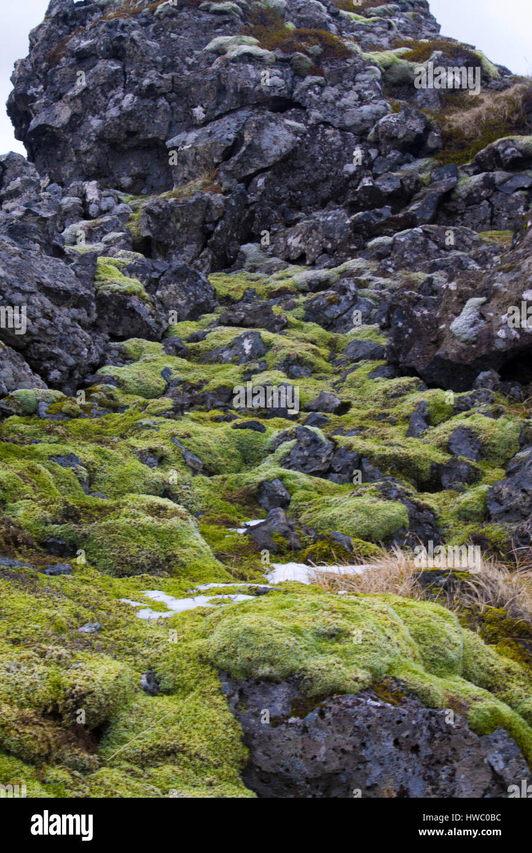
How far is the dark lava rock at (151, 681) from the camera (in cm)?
534.4
